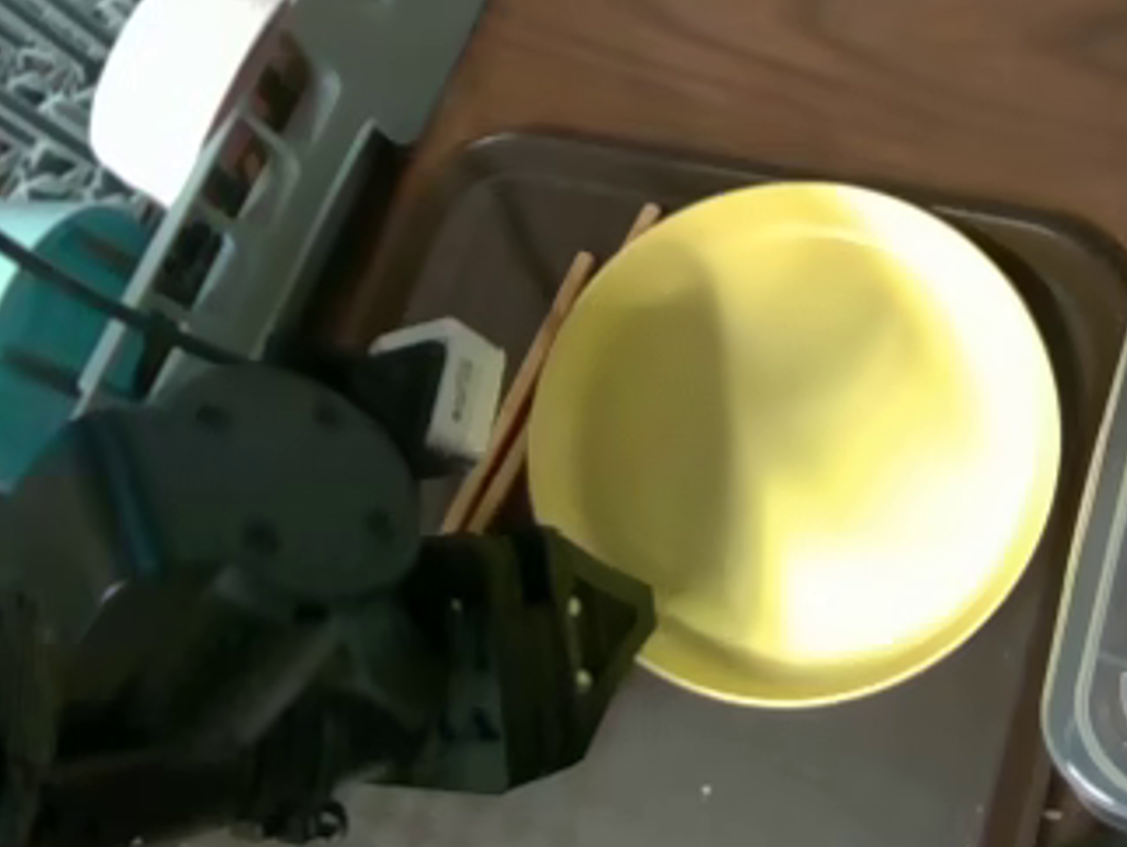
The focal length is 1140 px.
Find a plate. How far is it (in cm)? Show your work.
Pixel: (796, 439)
Edge pixels: (650, 231), (954, 646)
Size in the image = √((954 - 650)² + (646 - 231)²) = 514 px
Physical size ≈ 18.2 cm
Distance from the camera = focal length · physical size / size in the image = 1140 · 18.2 / 514 = 40.4 cm
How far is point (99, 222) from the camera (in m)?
0.441
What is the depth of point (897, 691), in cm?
36.4
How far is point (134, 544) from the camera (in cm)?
19.3
